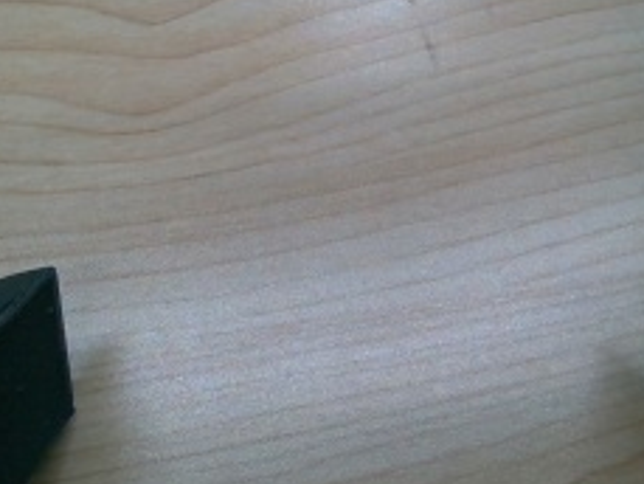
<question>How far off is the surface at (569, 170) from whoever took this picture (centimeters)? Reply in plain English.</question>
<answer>The distance from the camera to the surface at (569, 170) comes out to 11.7 cm.</answer>
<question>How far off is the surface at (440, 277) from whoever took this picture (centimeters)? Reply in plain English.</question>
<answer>The distance from the camera to the surface at (440, 277) comes out to 10.7 cm.</answer>
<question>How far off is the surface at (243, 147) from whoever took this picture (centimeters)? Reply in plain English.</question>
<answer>The distance from the camera to the surface at (243, 147) comes out to 11.8 cm.</answer>
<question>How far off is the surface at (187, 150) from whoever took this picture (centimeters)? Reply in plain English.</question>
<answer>The distance from the camera to the surface at (187, 150) comes out to 11.8 cm.</answer>
